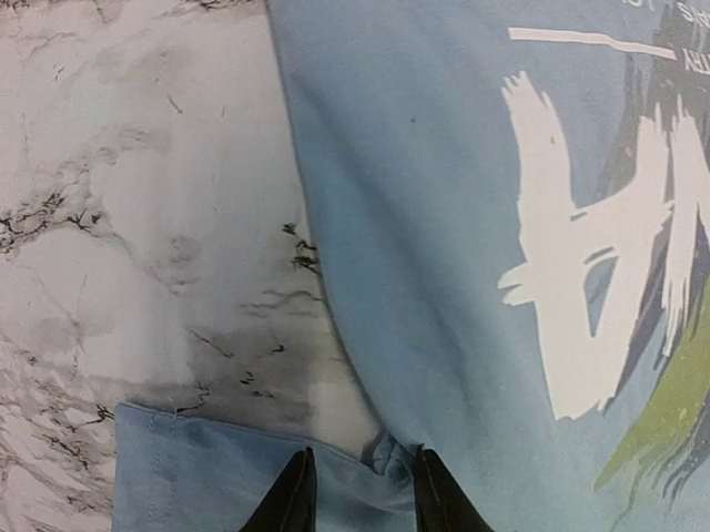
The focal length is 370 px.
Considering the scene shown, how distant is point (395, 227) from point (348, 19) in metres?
0.07

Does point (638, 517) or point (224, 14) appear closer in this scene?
point (224, 14)

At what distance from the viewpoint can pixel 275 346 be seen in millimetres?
105

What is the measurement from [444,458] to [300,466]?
0.05 m

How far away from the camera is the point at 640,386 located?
4.50 inches

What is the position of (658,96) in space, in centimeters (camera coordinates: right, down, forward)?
(12.3, -7.3, 10.9)

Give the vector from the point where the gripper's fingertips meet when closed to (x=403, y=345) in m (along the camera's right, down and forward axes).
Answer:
(0.011, -0.033, 0.012)

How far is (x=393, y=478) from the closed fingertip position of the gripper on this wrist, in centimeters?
2.1

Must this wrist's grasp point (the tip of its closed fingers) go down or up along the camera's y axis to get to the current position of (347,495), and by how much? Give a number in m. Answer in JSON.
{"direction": "down", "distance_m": 0.019}

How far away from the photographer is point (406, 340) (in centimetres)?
10.5

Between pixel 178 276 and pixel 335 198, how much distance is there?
52 millimetres

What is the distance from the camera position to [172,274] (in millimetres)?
102

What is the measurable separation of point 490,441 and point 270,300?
8.3cm

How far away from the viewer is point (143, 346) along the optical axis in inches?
4.01

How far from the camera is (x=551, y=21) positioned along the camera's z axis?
10.4cm

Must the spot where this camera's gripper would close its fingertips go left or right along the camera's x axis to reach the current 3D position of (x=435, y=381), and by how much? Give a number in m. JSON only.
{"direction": "right", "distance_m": 0.021}

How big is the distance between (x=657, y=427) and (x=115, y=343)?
0.694 feet

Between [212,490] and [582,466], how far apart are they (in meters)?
0.13

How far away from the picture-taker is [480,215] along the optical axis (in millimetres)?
105

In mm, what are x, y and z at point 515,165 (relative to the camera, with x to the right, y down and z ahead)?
(47, -33, 105)

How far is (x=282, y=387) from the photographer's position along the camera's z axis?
0.11 meters

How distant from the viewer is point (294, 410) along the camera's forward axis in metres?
0.11

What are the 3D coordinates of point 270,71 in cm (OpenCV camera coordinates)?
(-2.8, -6.1, 10.0)
